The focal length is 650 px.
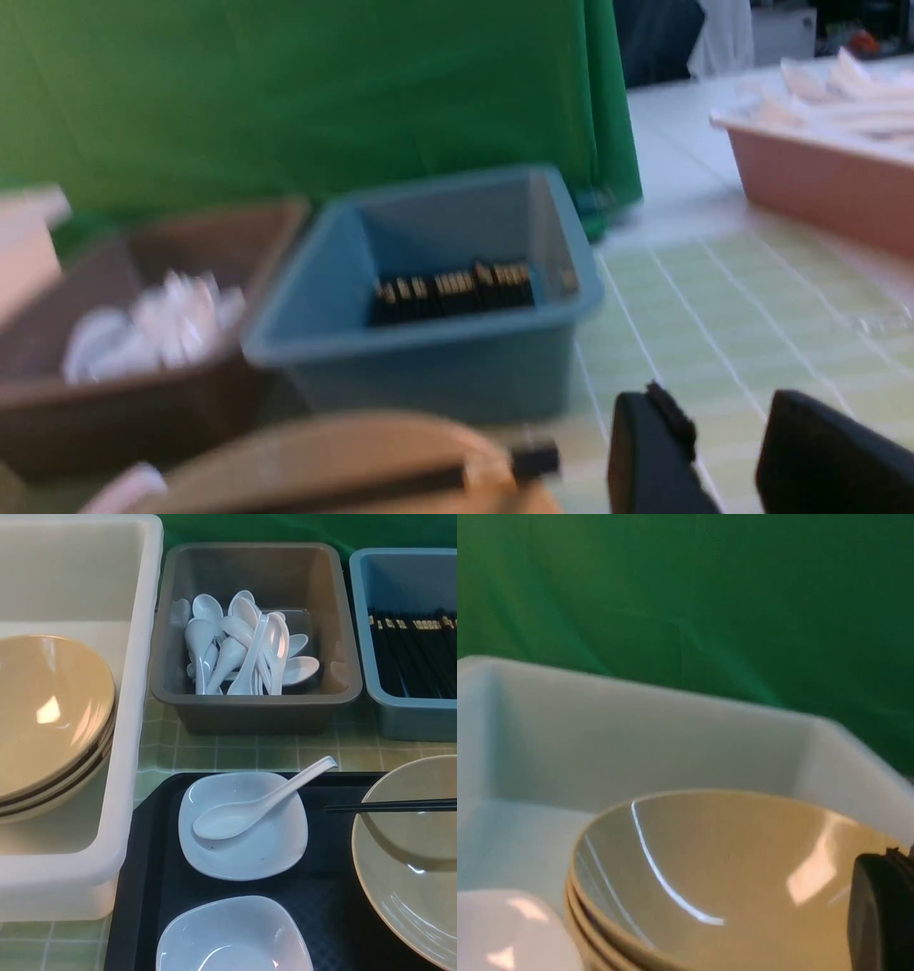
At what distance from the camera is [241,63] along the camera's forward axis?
0.583 m

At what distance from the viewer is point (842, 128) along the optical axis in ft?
1.839

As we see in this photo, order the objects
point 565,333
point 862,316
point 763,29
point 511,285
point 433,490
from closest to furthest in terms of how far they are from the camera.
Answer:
point 433,490 → point 565,333 → point 862,316 → point 511,285 → point 763,29

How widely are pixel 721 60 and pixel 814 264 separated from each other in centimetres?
242.3

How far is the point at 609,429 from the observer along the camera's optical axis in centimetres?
41.7

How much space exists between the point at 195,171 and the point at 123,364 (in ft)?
0.649

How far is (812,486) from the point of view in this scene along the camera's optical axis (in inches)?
3.68

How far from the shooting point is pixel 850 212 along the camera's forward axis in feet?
1.756

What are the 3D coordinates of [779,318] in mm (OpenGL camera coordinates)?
(234, -38, -493)

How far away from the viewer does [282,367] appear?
394 mm

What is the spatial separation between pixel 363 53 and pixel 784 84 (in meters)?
0.422

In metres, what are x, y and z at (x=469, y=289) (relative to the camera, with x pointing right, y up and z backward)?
(0.000, -0.019, -0.594)

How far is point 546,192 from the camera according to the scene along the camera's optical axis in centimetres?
56.6

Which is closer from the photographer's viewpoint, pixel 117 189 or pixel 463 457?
pixel 463 457

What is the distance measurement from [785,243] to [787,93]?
15.6 centimetres

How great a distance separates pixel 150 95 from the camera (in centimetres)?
59.8

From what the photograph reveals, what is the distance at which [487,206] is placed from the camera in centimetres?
60.7

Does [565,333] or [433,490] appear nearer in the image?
[433,490]

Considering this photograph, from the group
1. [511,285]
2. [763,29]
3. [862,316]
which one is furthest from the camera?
[763,29]

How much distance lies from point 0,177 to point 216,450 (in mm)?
404

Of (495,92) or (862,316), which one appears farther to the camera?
(495,92)

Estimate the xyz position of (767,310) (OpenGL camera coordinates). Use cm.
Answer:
(23.1, -3.3, -50.6)

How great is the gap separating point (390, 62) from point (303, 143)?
11.5 centimetres
